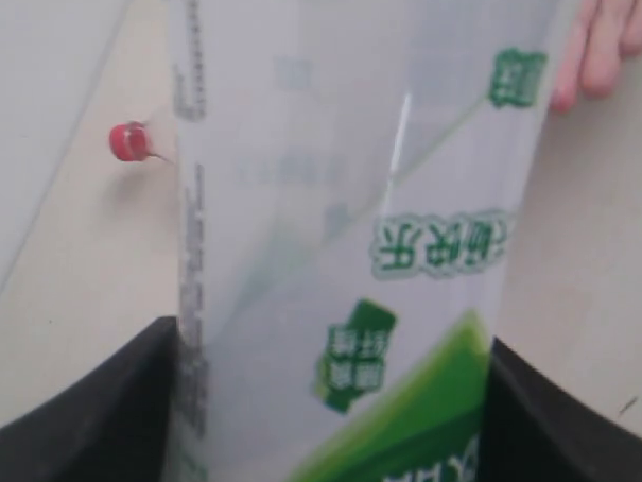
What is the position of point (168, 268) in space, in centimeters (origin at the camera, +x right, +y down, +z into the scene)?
(-12.4, 2.2, 42.5)

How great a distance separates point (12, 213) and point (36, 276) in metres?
0.061

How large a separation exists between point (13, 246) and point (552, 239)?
455mm

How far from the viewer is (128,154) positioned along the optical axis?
15.94 inches

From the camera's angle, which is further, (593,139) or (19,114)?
(19,114)

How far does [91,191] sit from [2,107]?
9.3 centimetres

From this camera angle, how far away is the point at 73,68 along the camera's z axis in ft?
1.503

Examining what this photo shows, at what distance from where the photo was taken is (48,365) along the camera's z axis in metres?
0.457

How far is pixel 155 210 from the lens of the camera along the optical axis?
1.425ft

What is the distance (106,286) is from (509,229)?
0.324 meters

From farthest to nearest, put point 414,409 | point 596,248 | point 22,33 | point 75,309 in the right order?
point 75,309
point 22,33
point 596,248
point 414,409

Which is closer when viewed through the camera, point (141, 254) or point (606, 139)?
point (606, 139)

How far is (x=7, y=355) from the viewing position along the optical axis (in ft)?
1.556

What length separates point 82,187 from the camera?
1.519 feet

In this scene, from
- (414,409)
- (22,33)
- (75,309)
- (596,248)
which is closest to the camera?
(414,409)

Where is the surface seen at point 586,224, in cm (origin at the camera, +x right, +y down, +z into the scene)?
(16.3, -1.0, 32.4)

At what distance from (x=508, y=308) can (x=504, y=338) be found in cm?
1.9

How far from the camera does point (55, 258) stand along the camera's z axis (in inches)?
18.37

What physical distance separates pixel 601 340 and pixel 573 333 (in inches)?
0.58

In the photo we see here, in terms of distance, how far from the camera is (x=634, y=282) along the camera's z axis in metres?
0.314

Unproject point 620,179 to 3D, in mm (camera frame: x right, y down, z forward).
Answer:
(181, -37, 320)

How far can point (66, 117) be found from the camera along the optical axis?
18.66 inches

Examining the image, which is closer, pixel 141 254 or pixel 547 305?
pixel 547 305
